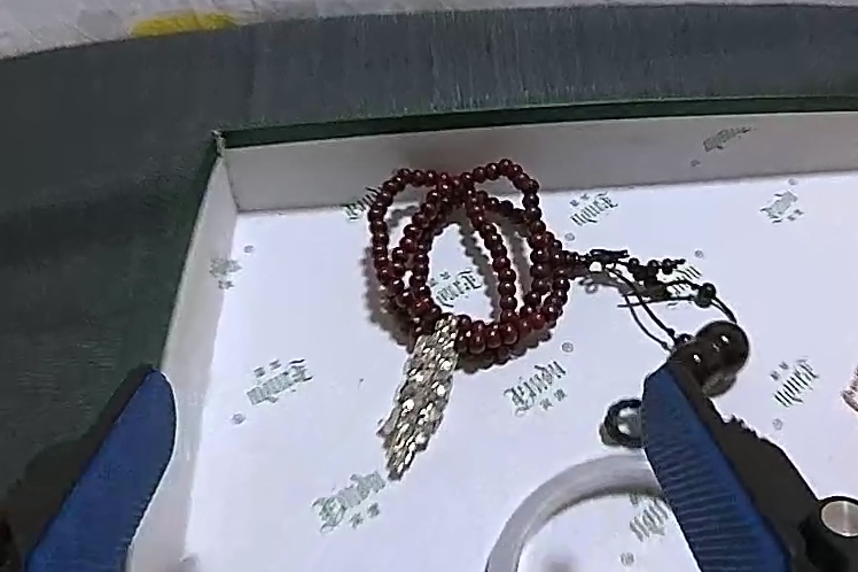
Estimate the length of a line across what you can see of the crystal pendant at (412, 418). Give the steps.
Real size ≈ 4.2 cm
Edge pixels: (389, 476), (447, 332)
Apparent size = √((447 - 389)² + (476 - 332)²) = 155 px
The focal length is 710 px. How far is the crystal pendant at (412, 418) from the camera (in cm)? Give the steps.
Distance from the camera = focal length × real size / apparent size = 710 × 4.2 / 155 = 19.2 cm
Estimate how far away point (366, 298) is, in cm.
21.5
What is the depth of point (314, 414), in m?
0.185
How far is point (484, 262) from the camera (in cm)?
22.2
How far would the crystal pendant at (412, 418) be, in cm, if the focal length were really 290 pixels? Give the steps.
Distance from the camera = focal length × real size / apparent size = 290 × 4.2 / 155 = 7.9 cm
